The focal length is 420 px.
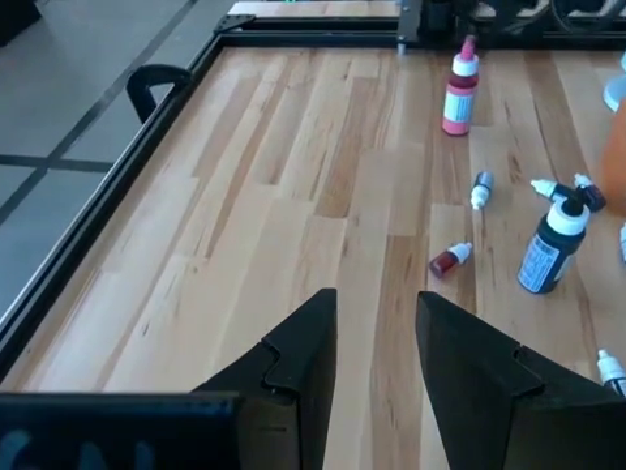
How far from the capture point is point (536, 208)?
0.428 metres

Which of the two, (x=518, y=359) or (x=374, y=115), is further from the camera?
(x=374, y=115)

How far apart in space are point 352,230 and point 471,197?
0.136m

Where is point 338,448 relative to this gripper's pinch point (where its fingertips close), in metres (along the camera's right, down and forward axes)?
(0.000, 0.137, 0.200)

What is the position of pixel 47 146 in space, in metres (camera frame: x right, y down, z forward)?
(-1.217, -0.406, 2.038)

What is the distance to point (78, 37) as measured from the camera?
110.62 inches

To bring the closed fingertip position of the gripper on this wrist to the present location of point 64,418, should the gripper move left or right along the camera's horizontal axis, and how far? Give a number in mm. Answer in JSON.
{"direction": "left", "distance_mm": 39}

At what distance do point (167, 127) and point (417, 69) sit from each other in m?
0.372

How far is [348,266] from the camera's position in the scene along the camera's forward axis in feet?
1.353

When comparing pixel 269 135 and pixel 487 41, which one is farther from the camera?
pixel 487 41

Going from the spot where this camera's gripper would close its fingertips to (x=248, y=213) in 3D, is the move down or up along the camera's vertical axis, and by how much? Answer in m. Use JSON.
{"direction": "up", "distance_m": 0.044}

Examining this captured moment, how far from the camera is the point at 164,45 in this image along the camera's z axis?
259.2 cm

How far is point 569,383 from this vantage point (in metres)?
0.059

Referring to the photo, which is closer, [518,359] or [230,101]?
[518,359]

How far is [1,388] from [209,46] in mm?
562

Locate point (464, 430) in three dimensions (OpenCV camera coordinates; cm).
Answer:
(2.8, 3.6, 7.5)

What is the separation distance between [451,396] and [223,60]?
2.388 feet

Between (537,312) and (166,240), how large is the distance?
1.235 ft

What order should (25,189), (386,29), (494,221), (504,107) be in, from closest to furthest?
1. (494,221)
2. (504,107)
3. (386,29)
4. (25,189)

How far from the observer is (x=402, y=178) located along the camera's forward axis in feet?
1.584

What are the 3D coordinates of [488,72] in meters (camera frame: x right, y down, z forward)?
(0.258, -0.239, 0.602)

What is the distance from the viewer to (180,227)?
476 millimetres

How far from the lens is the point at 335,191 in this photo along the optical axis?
0.482 meters

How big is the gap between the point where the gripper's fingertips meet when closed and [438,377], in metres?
0.024

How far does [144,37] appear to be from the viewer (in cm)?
269.7

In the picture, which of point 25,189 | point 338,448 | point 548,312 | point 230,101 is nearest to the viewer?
point 338,448

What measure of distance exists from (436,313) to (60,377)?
39.2 centimetres
